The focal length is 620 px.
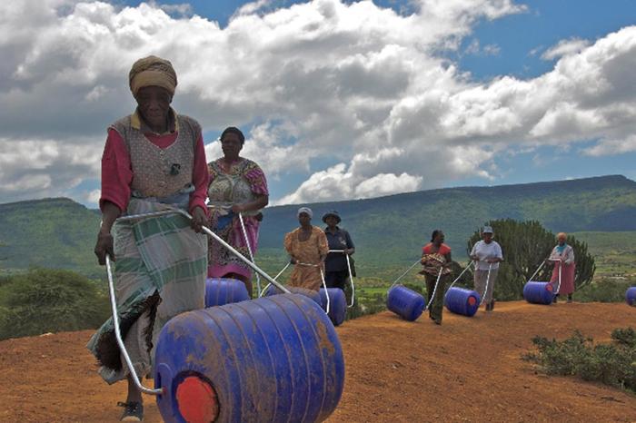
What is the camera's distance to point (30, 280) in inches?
565

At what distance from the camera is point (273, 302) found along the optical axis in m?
2.69

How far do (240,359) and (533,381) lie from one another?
223 inches

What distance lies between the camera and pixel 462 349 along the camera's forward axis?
29.1 feet

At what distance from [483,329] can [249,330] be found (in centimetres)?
980

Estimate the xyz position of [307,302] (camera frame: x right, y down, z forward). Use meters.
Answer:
(-0.05, 0.41, 2.76)

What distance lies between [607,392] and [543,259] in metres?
17.4

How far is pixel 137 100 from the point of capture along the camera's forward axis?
3441 millimetres

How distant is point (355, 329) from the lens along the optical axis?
9.23 m

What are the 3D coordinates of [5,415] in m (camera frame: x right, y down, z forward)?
(-1.98, 1.29, 3.94)

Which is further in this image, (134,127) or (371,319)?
(371,319)

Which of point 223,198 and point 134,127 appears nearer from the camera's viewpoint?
point 134,127

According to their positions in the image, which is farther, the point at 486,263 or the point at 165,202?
the point at 486,263

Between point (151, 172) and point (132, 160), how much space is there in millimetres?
120

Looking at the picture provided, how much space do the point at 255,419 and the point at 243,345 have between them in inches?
11.6

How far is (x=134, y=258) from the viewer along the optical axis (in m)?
3.42

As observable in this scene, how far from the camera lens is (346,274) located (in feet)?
33.5

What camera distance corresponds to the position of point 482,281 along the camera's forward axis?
14.0 meters

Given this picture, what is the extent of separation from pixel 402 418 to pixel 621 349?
6.67m

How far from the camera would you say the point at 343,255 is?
1012cm

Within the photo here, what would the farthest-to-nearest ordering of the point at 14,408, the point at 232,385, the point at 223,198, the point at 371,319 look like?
the point at 371,319, the point at 223,198, the point at 14,408, the point at 232,385

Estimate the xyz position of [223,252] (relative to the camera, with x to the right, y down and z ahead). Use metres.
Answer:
(-0.86, 0.38, 5.69)

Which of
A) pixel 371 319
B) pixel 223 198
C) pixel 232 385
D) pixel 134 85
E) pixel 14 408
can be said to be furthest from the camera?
pixel 371 319
